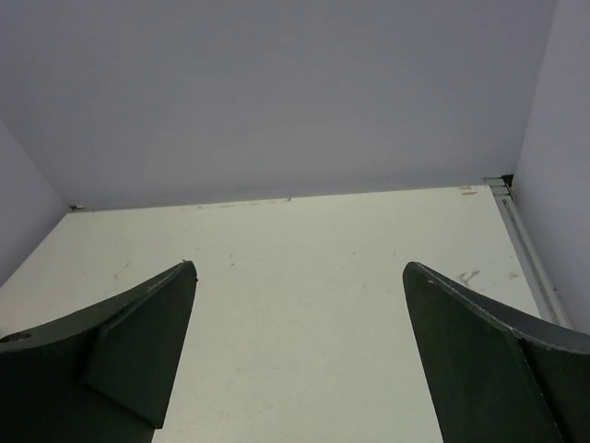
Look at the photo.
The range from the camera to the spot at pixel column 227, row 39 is 675mm.
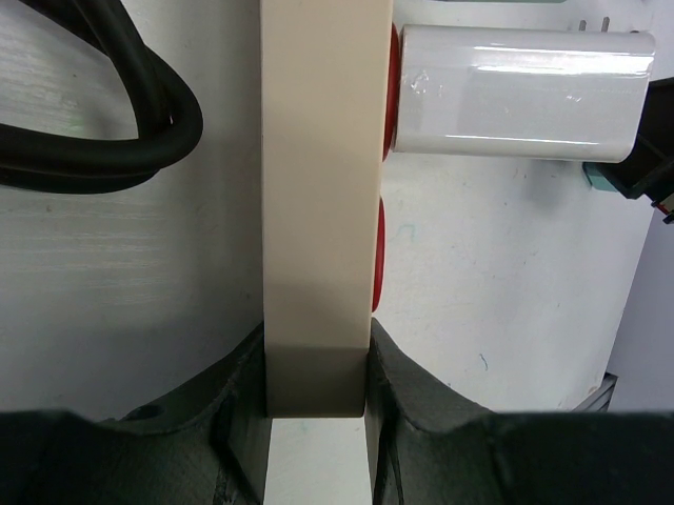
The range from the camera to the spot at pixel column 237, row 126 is 121mm.
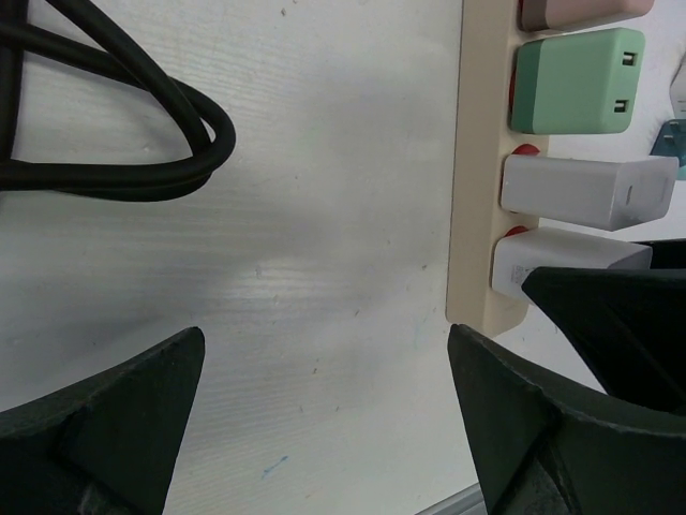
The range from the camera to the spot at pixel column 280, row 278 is 186mm.
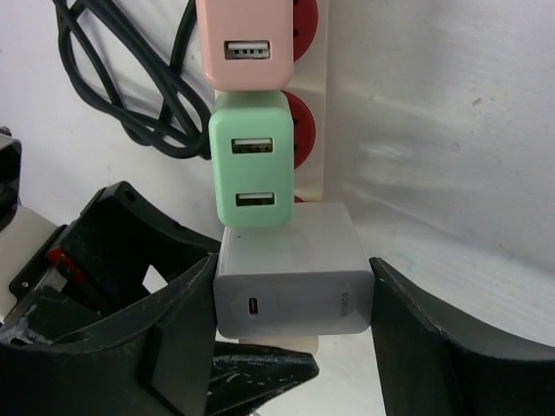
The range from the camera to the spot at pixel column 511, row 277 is 156mm.
